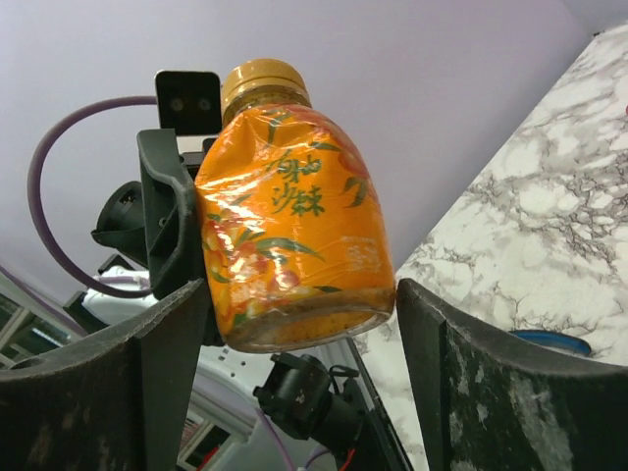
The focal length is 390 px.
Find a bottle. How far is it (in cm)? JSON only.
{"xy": [299, 267], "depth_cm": 12.2}
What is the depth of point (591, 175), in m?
0.469
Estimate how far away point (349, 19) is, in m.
0.679
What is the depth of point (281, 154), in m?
0.139
